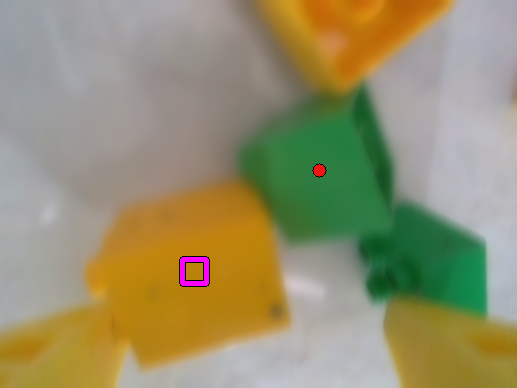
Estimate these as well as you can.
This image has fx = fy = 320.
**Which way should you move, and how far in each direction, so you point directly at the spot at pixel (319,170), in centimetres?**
right by 1.4 centimetres, up by 4.6 centimetres

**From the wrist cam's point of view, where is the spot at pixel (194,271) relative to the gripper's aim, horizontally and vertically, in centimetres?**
left by 1.4 centimetres, up by 2.6 centimetres

